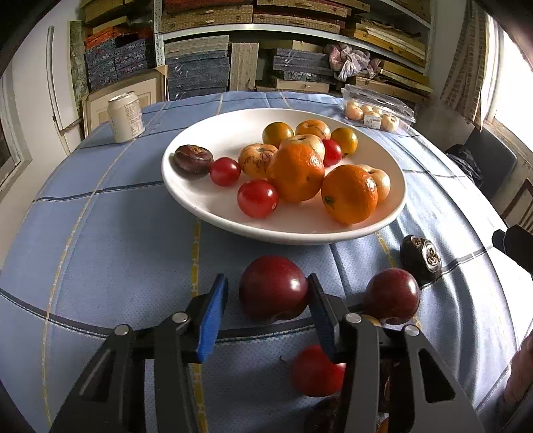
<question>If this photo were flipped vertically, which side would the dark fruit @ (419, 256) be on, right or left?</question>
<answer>right</answer>
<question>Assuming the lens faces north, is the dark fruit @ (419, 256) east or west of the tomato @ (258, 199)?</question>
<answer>east</answer>
